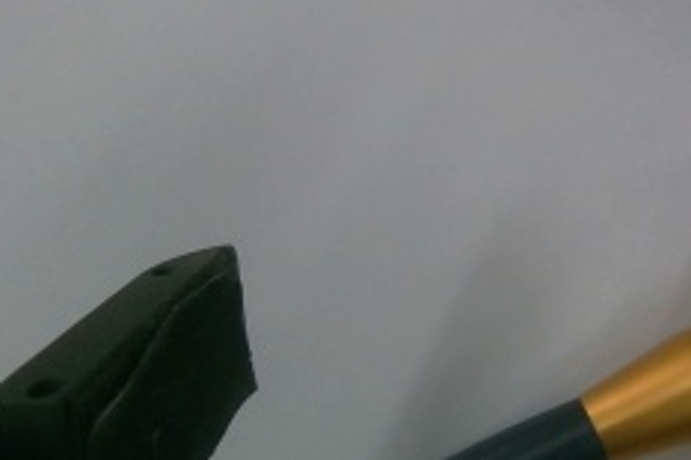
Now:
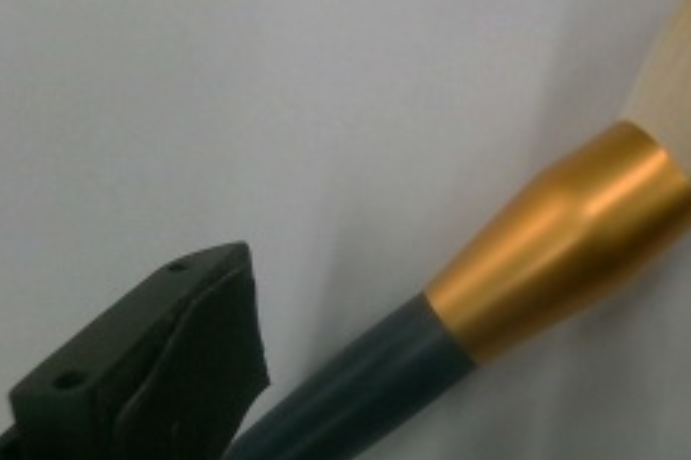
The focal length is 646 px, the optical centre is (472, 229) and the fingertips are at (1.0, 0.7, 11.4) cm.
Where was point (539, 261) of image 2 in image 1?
[675, 393]
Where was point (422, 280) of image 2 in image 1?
[579, 388]
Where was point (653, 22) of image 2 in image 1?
out of view
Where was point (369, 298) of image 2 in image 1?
[523, 395]
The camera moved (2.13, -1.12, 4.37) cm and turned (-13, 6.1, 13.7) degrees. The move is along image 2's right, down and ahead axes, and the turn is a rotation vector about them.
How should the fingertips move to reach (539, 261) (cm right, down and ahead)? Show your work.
Same point in image 1: (675, 393)
Lens distortion: small
Corrected for the turn = (675, 393) rotated by (13, -6.1, -13.7) degrees = (612, 200)
Parallax in x = 612 − 539 = 73 px
Pixels from centre = 612 − 472 = 140 px
Depth = (focal length × move right − pixels from centre × move ahead) ÷ parallax = (646 × 2.13 − 140 × 4.37) ÷ 73 = (1375.98 − 611.8) ÷ 73 = 764.18 ÷ 73 = 10.5 cm
Right of the camera = (x − centre x) × depth ÷ focal length = (539 − 472) × 10.5 ÷ 646 = 1.1 cm
Down from the camera = (y − centre y) × depth ÷ focal length = (261 − 229) × 10.5 ÷ 646 = 0.5 cm
Offset = (right, down, depth) − fingertips = (1.1, 0.5, 10.5) − (1.0, 0.7, 11.4) = (0.1, -0.2, -0.9) cm
Between the fingers? yes
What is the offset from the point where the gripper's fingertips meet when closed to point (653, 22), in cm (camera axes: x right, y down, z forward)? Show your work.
Same point in image 1: out of view, so can't triangulate
Depth by eye ≈ 13.5 cm
Right of the camera = (x − centre x) × depth ÷ focal length = (653 − 472) × 13.5 ÷ 646 = 3.8 cm
Down from the camera = (y − centre y) × depth ÷ focal length = (22 − 229) × 13.5 ÷ 646 = -4.3 cm
Offset = (right, down, depth) − fingertips = (3.8, -4.3, 13.5) − (1.0, 0.7, 11.4) = (2.8, -5.0, 2.1) cm
Between the fingers? no
